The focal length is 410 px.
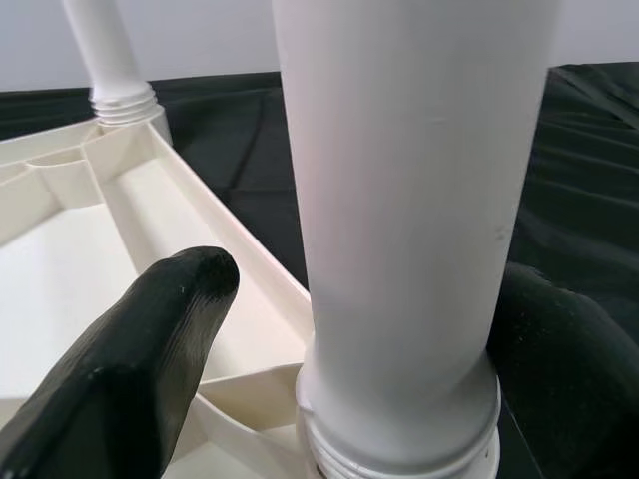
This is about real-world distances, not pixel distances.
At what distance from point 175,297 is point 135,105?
1.097ft

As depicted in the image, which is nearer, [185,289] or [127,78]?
[185,289]

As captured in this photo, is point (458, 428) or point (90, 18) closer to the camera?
point (458, 428)

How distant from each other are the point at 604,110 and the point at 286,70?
45.1cm

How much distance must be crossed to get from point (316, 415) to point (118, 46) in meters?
0.369

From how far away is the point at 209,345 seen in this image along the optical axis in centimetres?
8.0

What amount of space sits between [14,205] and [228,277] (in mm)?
265

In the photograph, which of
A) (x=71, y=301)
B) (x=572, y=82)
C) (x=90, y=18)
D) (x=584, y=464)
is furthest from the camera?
(x=572, y=82)

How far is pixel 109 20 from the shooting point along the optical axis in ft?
1.107

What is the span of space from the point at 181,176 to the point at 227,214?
0.300 feet

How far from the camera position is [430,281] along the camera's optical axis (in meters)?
0.058

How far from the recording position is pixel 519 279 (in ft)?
0.254

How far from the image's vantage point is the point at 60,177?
0.295 meters

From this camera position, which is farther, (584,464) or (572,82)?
(572,82)

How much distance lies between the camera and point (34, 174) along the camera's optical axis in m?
0.286

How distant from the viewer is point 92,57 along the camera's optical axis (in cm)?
32.3

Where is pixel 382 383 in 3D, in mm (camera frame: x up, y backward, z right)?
(-25, -69, 11)

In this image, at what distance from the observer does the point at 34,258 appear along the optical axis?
0.255 meters

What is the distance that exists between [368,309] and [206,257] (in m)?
0.039

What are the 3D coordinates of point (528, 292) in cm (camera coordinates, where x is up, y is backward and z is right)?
(-1.1, -7.4, 3.9)

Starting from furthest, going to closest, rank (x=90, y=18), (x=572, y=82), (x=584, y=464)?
(x=572, y=82) → (x=90, y=18) → (x=584, y=464)

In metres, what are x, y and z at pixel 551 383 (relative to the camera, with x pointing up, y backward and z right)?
(-0.025, -0.067, 0.039)

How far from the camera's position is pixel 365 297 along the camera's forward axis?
0.201ft
